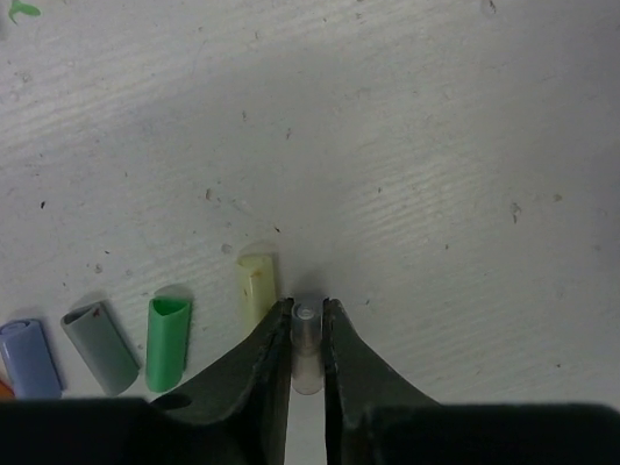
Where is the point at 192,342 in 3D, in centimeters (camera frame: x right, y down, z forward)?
(-4.1, 3.8, 16.1)

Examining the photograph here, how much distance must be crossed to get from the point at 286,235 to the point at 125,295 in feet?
0.189

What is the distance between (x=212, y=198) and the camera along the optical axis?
0.145 m

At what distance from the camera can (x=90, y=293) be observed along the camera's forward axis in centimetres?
15.4

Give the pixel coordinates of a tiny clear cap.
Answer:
(305, 351)

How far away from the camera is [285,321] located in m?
0.123

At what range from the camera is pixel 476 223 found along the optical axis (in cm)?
15.0

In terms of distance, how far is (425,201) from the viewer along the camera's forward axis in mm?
147

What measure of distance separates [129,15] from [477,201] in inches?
4.65

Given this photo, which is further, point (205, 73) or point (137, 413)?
point (205, 73)

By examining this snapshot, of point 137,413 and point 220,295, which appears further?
point 220,295

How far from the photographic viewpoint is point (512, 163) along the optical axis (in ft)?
0.471

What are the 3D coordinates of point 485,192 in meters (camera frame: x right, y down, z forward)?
(0.058, -0.013, 0.146)

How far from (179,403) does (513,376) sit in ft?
0.464

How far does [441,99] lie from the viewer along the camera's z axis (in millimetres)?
137

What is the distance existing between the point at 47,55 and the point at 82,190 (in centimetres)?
3.9

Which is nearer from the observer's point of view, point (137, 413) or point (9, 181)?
point (137, 413)

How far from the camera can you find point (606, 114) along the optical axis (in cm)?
13.9
